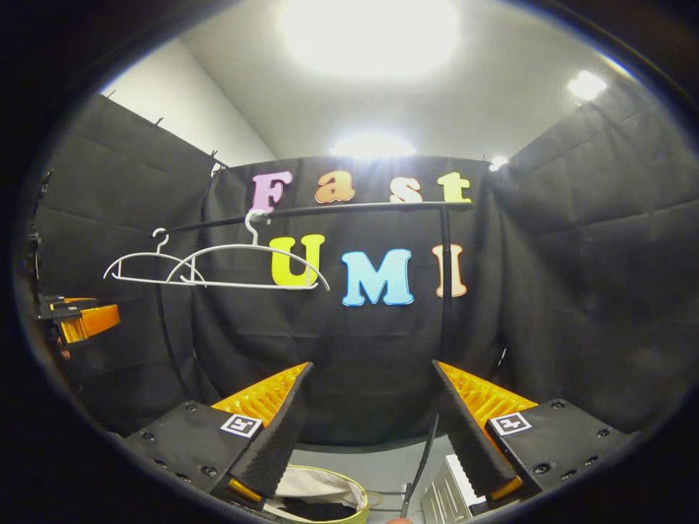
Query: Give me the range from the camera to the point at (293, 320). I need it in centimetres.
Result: 104.7 centimetres
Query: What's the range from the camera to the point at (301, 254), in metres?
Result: 1.151 metres
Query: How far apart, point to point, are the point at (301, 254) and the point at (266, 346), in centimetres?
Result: 54.5 centimetres
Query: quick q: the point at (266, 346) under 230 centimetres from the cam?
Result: yes
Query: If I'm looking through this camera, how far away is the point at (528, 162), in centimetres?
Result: 74.0 centimetres
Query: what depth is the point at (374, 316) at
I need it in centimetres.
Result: 103.5 centimetres
